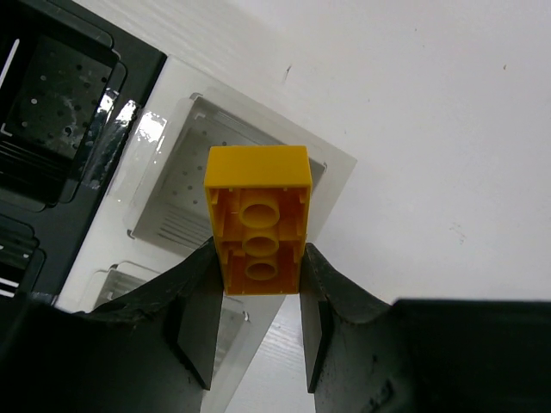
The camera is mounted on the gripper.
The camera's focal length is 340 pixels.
Q1. From where this photo was taken, how far away is the spot at pixel (359, 195)?
A1. 32.9 cm

Q2. How much distance separates the camera from the spot at pixel (244, 261)?
A2. 13.2 cm

Q3. What depth would a depth sensor at the camera report for the spot at pixel (302, 371)?
A3. 35.7 cm

Q4. From the camera, how far is the spot at pixel (78, 127)?
A4. 24.0 cm

Q5. Compared with the spot at pixel (363, 124), is the spot at pixel (213, 399) closer to the camera?
A5. yes

Q6. how far away is the spot at pixel (343, 131) from the camera in this shot
A6. 31.1 cm

